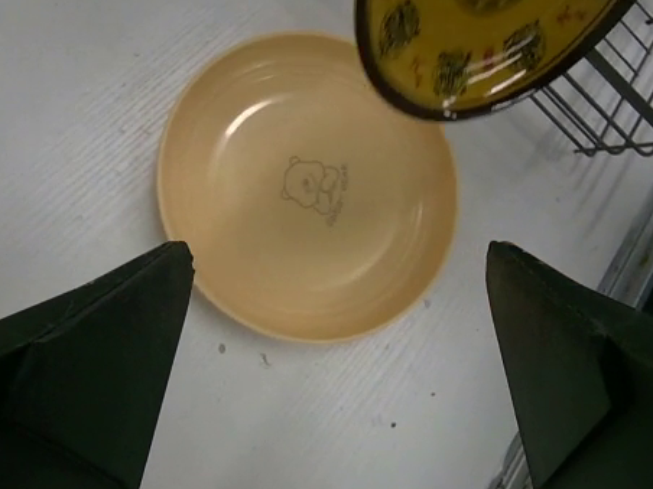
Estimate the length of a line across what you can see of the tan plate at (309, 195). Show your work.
Physical size ≈ 19.6 cm
Opposite edges: (190, 85), (415, 299)
Size in the image = √((415 - 190)² + (299 - 85)²) = 311 px
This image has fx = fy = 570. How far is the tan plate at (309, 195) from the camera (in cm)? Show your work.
Depth = focal length · physical size / size in the image = 570 · 19.6 / 311 = 35.9 cm
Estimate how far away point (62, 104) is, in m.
0.326
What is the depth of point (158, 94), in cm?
34.9
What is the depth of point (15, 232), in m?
0.305
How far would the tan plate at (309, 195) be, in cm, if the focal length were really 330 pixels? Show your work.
Depth = focal length · physical size / size in the image = 330 · 19.6 / 311 = 20.8 cm
